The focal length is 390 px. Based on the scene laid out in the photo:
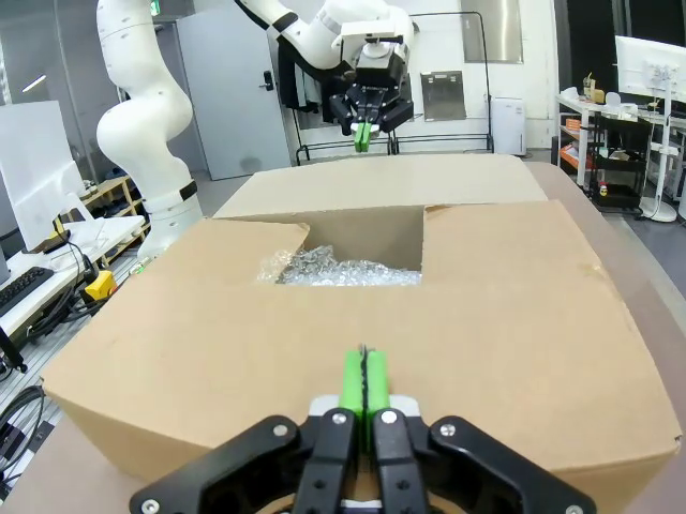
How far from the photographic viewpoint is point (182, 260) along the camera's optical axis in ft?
0.978

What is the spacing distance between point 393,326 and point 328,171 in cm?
30.0

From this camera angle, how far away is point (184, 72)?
3498mm

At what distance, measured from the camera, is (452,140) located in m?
3.710

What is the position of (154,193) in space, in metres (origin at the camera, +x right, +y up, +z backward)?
(-0.361, 0.141, -0.666)

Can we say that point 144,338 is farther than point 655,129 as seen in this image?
No

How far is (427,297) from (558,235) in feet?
0.409

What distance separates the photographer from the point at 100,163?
2.764 metres

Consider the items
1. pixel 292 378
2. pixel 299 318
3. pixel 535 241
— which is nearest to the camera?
pixel 292 378

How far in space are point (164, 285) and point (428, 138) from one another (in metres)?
3.877

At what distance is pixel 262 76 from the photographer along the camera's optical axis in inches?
136.43

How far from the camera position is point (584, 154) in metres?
2.277

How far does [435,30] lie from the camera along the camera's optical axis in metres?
3.124

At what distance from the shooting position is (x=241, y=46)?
10.860 ft

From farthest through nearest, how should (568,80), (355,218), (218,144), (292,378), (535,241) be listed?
(218,144)
(568,80)
(355,218)
(535,241)
(292,378)

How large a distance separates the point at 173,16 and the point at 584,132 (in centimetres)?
410.1

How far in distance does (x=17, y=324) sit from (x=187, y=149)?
3952 mm

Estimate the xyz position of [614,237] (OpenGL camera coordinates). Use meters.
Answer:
(0.359, 0.039, -0.417)

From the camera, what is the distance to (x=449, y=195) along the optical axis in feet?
1.122

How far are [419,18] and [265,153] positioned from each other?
2128 millimetres

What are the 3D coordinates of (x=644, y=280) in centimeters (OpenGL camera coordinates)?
(33.8, -1.5, -33.4)

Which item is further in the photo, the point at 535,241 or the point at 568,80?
the point at 568,80

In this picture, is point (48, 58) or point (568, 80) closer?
point (48, 58)
